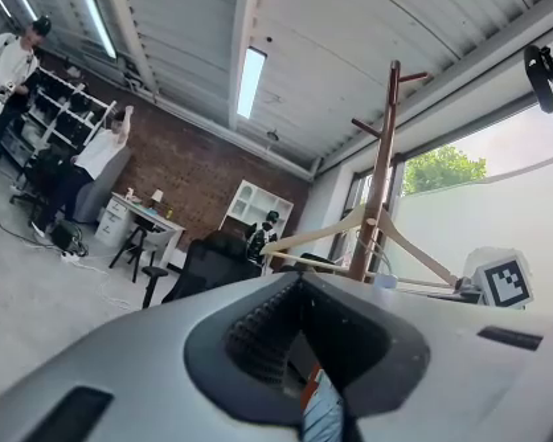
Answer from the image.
Q1. Looking at this photo, what's the depth of the point at (213, 16) in cm? Digits only.
A1. 143

Q2. Give the 3D distance separating the point at (217, 224) and the point at (406, 193). (Unit: cm) Digits only.
A2. 301

Q3. I'm wondering how far the point at (147, 16) is from the point at (154, 40). (Unit: cm) Digits only.
A3. 45

Q4. camera to the point at (421, 224) longer than camera to the point at (406, 193)? (yes/no)
A4. no

Q5. Give me the range from the camera to the point at (217, 224). (Unit: cm) Digits only.
A5. 360

Q6. How far from the point at (421, 224) is the point at (213, 16) in cm? Digits only.
A6. 306

